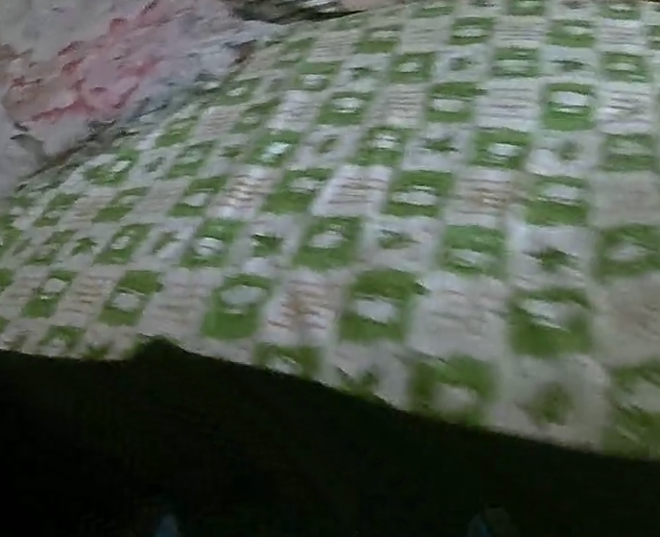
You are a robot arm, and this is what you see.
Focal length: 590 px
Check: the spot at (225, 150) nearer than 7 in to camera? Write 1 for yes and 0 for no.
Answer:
0
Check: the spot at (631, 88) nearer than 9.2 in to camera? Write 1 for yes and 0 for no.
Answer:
0
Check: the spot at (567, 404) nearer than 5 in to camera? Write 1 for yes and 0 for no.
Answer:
0
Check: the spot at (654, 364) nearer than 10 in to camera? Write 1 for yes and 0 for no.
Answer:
1
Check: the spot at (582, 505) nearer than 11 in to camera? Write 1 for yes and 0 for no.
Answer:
1
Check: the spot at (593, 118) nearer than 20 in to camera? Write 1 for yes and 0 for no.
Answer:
1
